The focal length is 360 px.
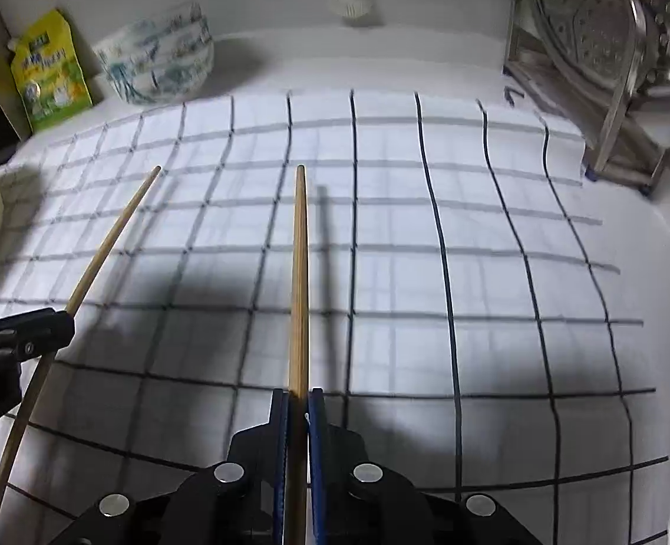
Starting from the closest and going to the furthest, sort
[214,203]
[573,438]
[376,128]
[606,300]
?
[573,438], [606,300], [214,203], [376,128]

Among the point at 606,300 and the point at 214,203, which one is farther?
the point at 214,203

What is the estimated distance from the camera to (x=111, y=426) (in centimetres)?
13.3

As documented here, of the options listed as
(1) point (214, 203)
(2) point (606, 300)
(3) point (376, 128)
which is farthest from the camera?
(3) point (376, 128)

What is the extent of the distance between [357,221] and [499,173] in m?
0.113

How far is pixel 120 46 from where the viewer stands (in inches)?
9.40

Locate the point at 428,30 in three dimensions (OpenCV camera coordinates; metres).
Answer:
(0.117, -0.288, 0.350)

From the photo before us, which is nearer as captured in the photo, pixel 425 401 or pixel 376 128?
pixel 425 401

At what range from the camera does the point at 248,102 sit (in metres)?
0.259

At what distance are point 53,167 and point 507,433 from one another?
0.427 metres

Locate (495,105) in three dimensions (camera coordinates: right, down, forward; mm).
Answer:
(121, -126, 230)

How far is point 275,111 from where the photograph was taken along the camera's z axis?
25.6 centimetres

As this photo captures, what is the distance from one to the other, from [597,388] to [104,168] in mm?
380

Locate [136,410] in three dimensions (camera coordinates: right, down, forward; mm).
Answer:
(-90, 62, 139)

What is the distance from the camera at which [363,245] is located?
0.192 m

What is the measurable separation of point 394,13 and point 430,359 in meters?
0.391

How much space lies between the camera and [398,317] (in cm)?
16.5

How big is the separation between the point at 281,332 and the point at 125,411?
84 millimetres

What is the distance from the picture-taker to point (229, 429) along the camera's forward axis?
5.30 inches

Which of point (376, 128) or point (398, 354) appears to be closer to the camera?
point (398, 354)

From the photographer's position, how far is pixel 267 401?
0.467ft

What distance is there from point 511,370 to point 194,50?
1.167 feet

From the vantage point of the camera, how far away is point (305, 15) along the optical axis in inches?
13.65
